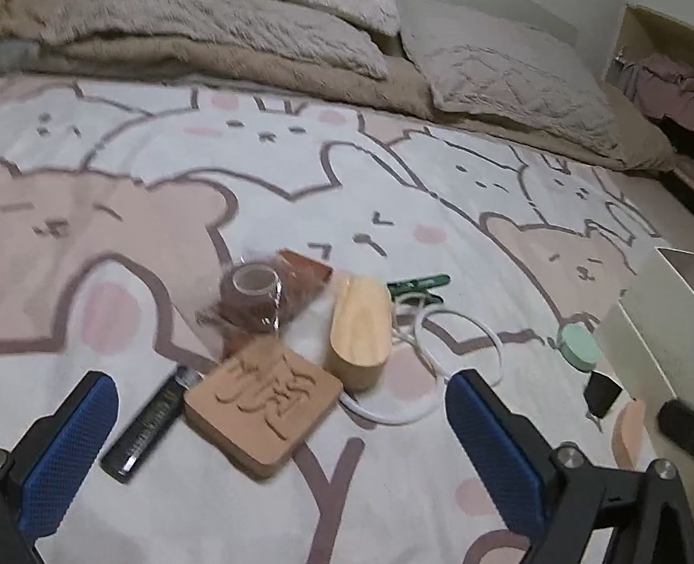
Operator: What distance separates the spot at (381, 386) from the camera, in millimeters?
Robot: The depth is 250 mm.
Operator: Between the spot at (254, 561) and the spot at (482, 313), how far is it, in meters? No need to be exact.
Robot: I get 0.26 m.
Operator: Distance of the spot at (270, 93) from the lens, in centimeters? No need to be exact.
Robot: Looks like 62 cm.
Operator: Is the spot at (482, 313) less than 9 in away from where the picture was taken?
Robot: no
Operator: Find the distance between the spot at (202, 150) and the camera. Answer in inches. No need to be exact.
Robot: 17 in.
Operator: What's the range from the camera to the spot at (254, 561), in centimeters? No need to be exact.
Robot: Roughly 15 cm from the viewpoint.
